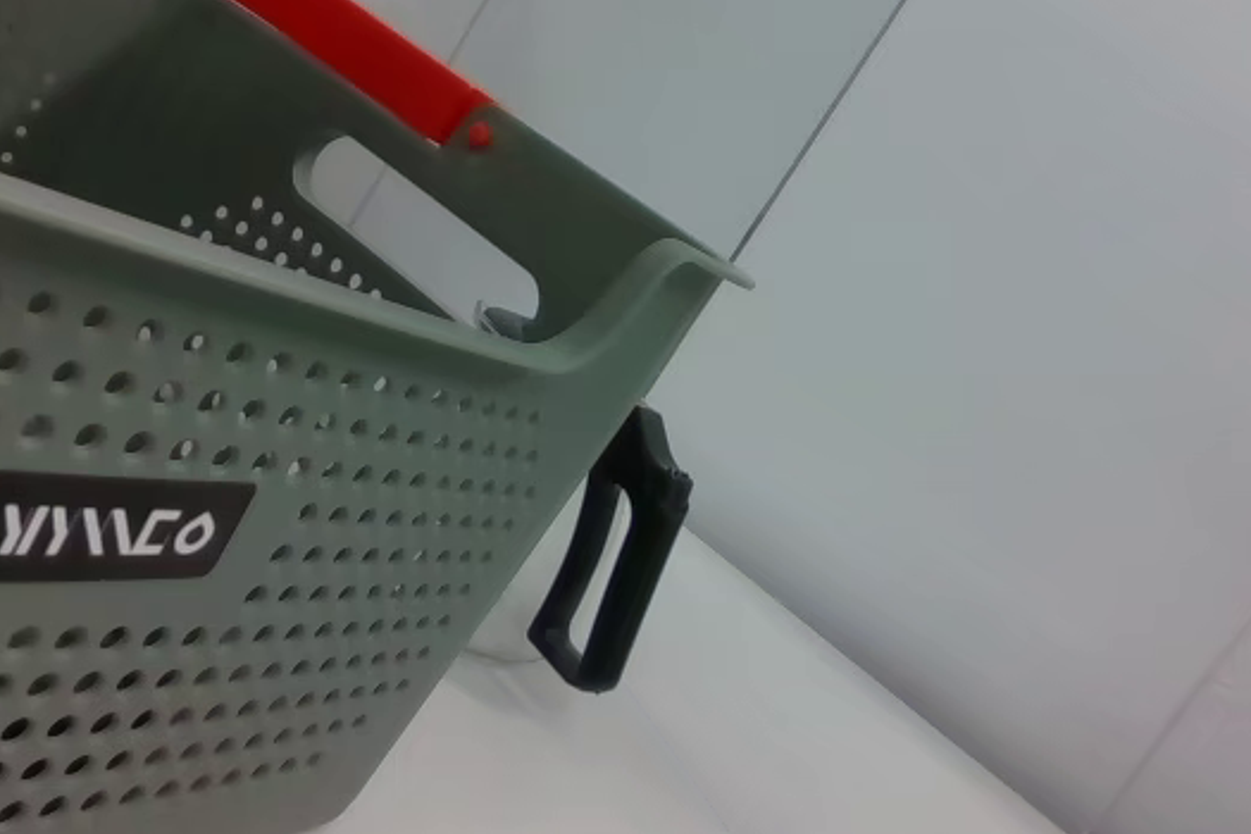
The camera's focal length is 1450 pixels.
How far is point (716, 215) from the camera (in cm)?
91.3
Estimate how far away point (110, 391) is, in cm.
23.4
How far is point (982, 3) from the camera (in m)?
0.93
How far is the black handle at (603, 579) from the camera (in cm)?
55.6
